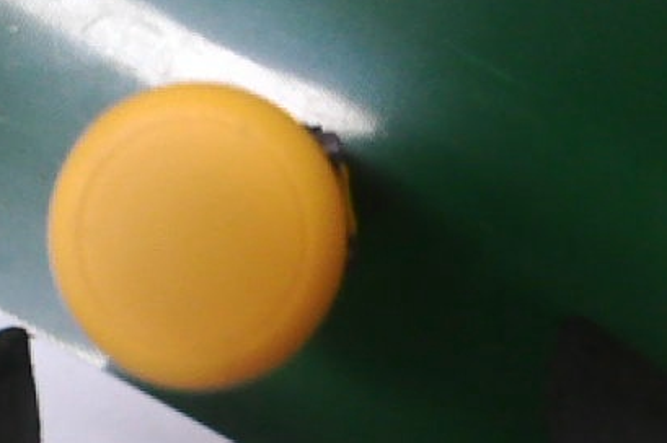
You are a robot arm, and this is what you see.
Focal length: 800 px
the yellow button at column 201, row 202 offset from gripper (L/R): left 0.014 m
